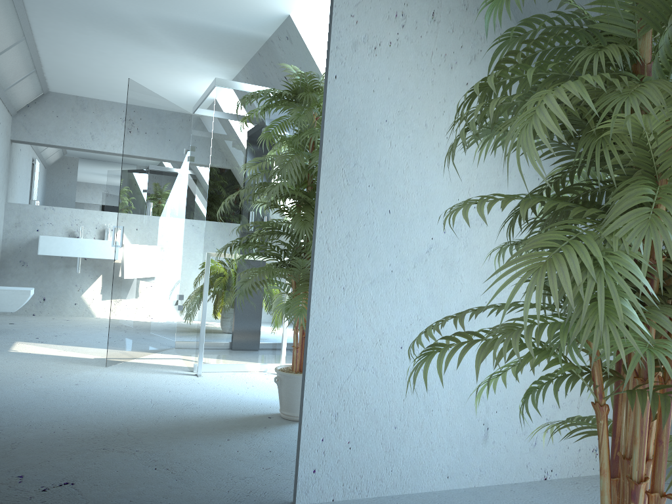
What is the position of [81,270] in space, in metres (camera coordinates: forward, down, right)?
(1.80, 0.06, -0.79)

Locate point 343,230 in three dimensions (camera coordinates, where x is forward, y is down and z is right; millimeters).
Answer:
(2123, -80, 28)

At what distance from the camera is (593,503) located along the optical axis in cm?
229

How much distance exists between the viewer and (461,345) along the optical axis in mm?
1238

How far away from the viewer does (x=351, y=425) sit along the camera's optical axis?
2152 mm

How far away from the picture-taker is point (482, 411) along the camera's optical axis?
2.38 m

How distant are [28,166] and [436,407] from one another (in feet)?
5.48

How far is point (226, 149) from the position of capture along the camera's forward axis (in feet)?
6.46

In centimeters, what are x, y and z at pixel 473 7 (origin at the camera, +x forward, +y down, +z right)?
(232, -98, 55)

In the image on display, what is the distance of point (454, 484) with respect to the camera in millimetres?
2333

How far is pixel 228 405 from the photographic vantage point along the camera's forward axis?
78.3 inches

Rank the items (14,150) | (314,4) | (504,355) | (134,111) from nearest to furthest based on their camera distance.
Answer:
1. (504,355)
2. (14,150)
3. (134,111)
4. (314,4)

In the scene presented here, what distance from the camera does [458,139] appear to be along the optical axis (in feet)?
4.69

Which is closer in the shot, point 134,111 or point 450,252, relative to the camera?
point 134,111

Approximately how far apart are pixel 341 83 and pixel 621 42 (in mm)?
1029

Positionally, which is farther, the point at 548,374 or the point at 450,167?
the point at 450,167

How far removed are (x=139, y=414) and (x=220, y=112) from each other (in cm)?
103

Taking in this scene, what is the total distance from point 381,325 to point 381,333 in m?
0.03

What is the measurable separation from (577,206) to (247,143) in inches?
46.1

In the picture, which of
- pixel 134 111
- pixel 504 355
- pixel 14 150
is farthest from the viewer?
pixel 134 111

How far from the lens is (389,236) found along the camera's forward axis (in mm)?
2197

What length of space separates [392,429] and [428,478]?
27 cm

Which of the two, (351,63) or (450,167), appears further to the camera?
(450,167)
